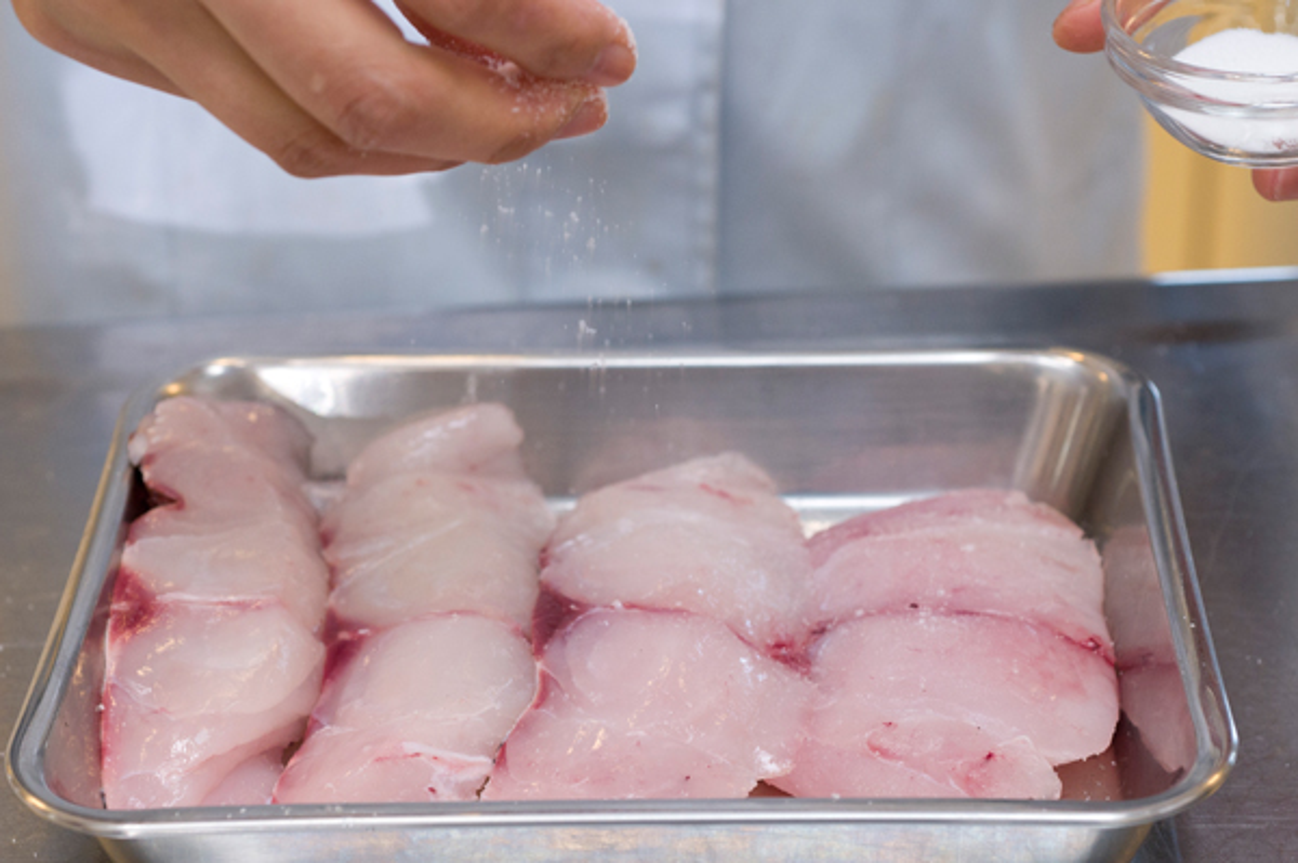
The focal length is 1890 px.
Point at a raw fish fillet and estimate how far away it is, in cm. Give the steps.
Position in the image: (210, 606)
Edges: (184, 805), (241, 403)
Span in pixels = √((241 − 184)² + (805 − 403)²) = 406 px
Real span ≈ 8.0 cm
Depth = focal length × real span ÷ span in pixels = 1890 × 8.0 ÷ 406 = 37.2 cm
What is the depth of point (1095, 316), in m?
0.490
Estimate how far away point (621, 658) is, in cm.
36.7
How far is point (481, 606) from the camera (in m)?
0.383
